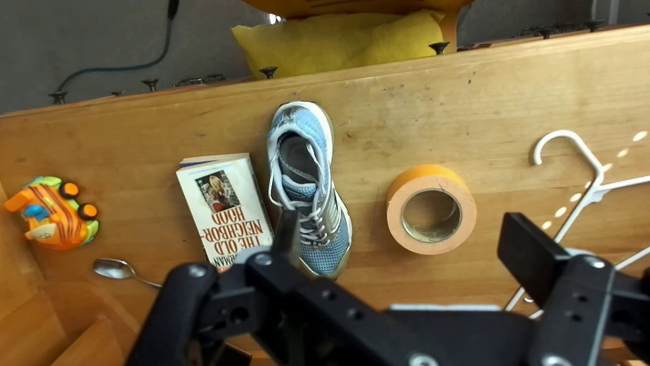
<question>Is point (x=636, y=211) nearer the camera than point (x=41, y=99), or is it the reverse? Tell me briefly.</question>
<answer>Going with point (x=636, y=211).</answer>
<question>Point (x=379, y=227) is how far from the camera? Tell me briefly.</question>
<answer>Estimated at 56.8 centimetres.</answer>
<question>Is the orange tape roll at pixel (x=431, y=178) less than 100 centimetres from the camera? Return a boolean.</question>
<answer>True</answer>
